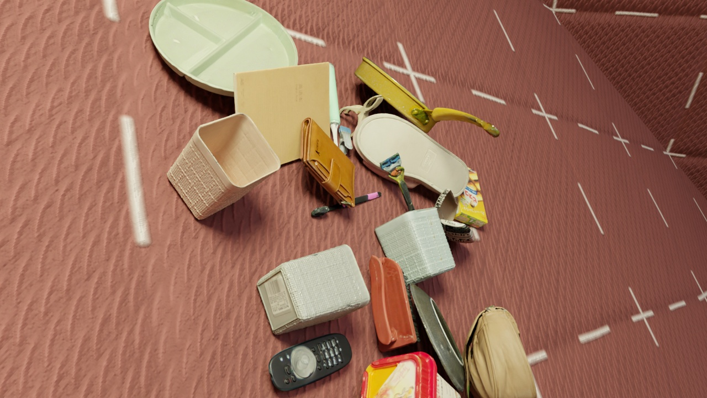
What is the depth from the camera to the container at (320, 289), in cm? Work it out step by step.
Edge pixels: (263, 305), (361, 272)
True size across the line of sight ≈ 13.9 cm
Apparent size = sqrt((361 - 263)^2 + (305 - 272)^2) = 103 px
Focal length ≈ 510 px
Distance = focal length * true size / apparent size = 510 * 13.9 / 103 = 68.8 cm
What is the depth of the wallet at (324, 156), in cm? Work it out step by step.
Edge pixels: (305, 119), (353, 206)
True size across the line of sight ≈ 16.1 cm
Apparent size = sqrt((353 - 305)^2 + (206 - 119)^2) = 99 px
Distance = focal length * true size / apparent size = 510 * 16.1 / 99 = 82.9 cm
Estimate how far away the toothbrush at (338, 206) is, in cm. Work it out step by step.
Edge pixels: (310, 215), (380, 192)
True size across the line of sight ≈ 12.5 cm
Apparent size = sqrt((380 - 310)^2 + (215 - 192)^2) = 74 px
Distance = focal length * true size / apparent size = 510 * 12.5 / 74 = 86.1 cm
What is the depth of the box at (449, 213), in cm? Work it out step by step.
Edge pixels: (441, 193), (474, 242)
True size across the line of sight ≈ 11.2 cm
Apparent size = sqrt((474 - 441)^2 + (242 - 193)^2) = 59 px
Distance = focal length * true size / apparent size = 510 * 11.2 / 59 = 96.8 cm
